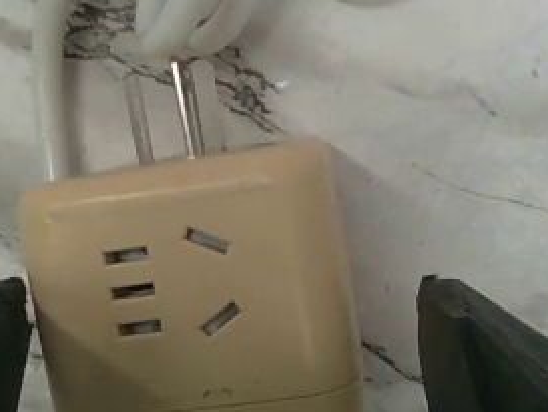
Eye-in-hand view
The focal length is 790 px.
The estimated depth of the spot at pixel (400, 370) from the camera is 19.2 cm.
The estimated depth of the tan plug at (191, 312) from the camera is 13.6 cm.
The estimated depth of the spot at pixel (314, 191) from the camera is 13.9 cm.
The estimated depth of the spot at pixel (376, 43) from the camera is 18.3 cm.
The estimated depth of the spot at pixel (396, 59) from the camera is 18.3 cm.
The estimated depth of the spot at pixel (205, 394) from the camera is 13.9 cm.
